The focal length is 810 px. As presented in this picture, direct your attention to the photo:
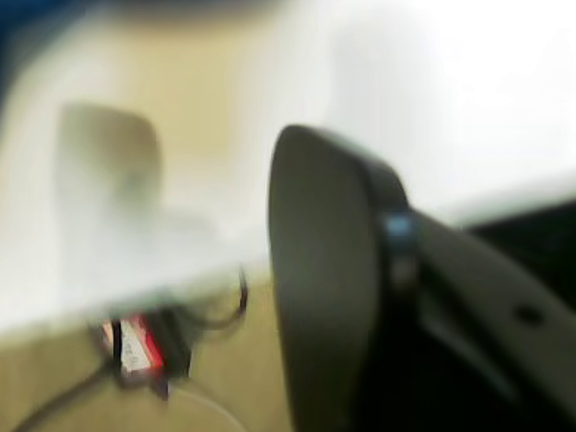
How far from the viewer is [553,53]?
17.3 cm

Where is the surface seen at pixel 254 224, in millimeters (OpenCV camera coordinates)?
(-8, 2, 185)

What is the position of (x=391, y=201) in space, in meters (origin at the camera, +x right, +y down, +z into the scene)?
(0.010, -0.001, 0.090)

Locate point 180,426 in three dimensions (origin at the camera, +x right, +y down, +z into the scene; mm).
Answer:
(-143, 279, 1059)

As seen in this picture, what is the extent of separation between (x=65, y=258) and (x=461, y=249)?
117 millimetres

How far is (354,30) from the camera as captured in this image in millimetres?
169

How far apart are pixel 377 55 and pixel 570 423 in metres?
0.113

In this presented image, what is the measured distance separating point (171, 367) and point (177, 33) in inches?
34.92

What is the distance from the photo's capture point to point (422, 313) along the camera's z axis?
85 mm

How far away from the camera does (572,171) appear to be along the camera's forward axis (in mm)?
184

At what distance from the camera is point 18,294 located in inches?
7.48

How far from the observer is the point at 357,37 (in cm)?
16.9

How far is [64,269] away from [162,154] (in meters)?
0.038

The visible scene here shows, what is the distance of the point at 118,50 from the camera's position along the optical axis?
166 millimetres

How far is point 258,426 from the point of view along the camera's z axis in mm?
1069

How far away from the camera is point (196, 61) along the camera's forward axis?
168 mm
